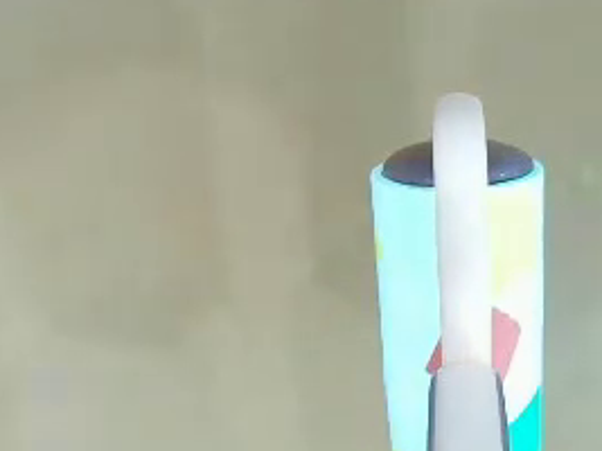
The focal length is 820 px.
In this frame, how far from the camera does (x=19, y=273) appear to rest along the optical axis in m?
0.277

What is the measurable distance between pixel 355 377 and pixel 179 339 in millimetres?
78

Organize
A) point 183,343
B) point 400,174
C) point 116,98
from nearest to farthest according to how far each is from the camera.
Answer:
point 400,174
point 116,98
point 183,343

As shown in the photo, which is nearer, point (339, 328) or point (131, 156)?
point (131, 156)

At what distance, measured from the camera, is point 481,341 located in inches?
6.83

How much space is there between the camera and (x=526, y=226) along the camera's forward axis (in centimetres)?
18.8

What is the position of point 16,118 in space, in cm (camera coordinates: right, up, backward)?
(-9.7, 3.7, -26.6)

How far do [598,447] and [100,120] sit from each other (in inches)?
11.65

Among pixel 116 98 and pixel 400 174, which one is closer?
pixel 400 174

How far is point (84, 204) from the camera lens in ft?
0.921

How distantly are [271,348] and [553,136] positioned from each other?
152 millimetres

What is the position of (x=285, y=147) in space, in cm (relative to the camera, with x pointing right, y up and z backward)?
(-0.6, 2.9, -30.3)

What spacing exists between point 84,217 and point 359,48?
118 millimetres

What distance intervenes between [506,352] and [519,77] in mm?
173

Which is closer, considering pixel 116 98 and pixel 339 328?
pixel 116 98

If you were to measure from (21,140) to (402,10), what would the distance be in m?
0.148

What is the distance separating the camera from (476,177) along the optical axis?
0.566ft

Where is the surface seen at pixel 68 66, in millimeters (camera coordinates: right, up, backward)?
(-80, 54, -269)

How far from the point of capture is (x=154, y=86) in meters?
0.281

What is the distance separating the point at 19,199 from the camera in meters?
0.272

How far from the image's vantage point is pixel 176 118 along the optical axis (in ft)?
0.940

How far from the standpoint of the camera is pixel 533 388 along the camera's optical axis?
20.2 centimetres

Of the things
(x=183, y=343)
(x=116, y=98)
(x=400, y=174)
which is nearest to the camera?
(x=400, y=174)
